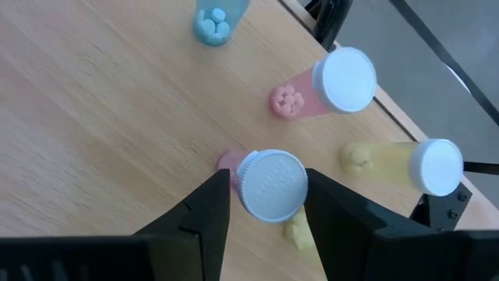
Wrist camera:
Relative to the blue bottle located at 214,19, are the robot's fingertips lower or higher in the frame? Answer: Lower
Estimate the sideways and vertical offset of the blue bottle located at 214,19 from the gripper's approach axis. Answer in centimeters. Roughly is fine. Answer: 3 cm to the left, then 7 cm up
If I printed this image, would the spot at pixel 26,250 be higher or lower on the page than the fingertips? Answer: Lower
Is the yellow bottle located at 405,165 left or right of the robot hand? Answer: Right
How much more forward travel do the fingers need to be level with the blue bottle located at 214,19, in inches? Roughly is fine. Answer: About 2 in
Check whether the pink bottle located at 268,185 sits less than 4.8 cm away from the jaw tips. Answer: Yes
